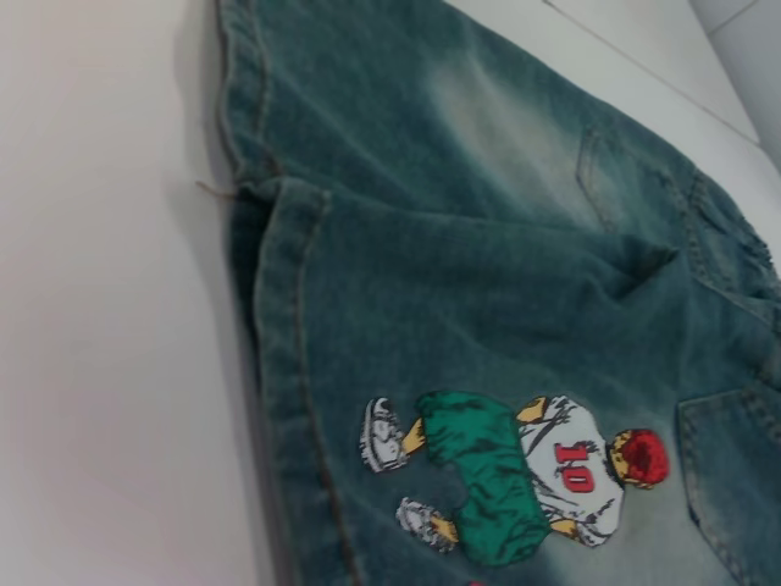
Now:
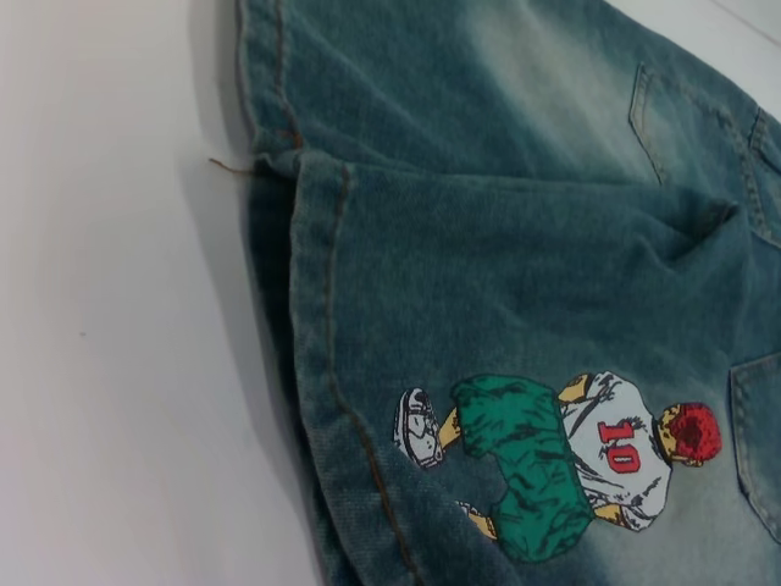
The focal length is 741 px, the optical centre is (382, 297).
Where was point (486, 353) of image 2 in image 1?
[448, 372]
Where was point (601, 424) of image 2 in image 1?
[557, 445]
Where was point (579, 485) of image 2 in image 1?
[535, 500]
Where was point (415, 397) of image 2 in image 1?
[381, 405]
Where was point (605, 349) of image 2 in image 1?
[559, 377]
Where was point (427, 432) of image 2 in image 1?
[391, 438]
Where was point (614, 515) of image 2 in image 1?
[569, 530]
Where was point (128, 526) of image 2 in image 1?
[117, 507]
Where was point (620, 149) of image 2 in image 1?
[570, 202]
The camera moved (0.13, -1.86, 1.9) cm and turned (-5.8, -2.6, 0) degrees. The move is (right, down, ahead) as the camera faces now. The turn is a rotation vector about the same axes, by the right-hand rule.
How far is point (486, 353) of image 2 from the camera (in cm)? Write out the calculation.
Same point in image 1: (448, 372)
Lens distortion: small
Without the rotation = (448, 372) rotated by (5.8, 2.6, 0) degrees = (482, 297)
Disparity in y = 297 - 353 = -56 px
Pixels from centre = 297 - 297 = 0 px
Depth = (focal length * move down - pixels from centre * move ahead) / disparity = (741 * (-1.86) - 0 * 1.9) / (-56) = (-1378.26 - 0) / (-56) = -1378.26 / (-56) = 24.6 cm
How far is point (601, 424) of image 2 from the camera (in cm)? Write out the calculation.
Same point in image 1: (557, 445)
Lens distortion: small
Without the rotation = (557, 445) rotated by (5.8, 2.6, 0) degrees = (590, 370)
Disparity in y = 370 - 424 = -54 px
Pixels from centre = 370 - 297 = 73 px
Depth = (focal length * move down - pixels from centre * move ahead) / disparity = (741 * (-1.86) - 73 * 1.9) / (-54) = (-1378.26 - 138.7) / (-54) = -1516.96 / (-54) = 28.1 cm
